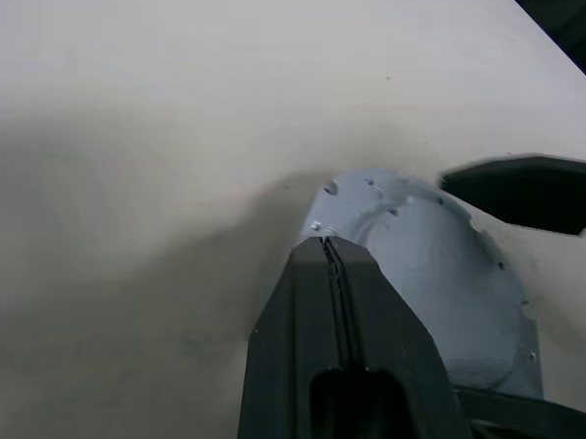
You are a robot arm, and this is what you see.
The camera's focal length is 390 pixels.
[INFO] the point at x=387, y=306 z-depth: 2.6 inches
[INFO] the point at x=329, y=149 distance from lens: 7.0 inches
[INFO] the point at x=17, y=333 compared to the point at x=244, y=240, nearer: the point at x=17, y=333
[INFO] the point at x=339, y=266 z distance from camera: 3.0 inches
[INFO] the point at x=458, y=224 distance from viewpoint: 5.2 inches
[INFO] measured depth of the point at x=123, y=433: 3.7 inches
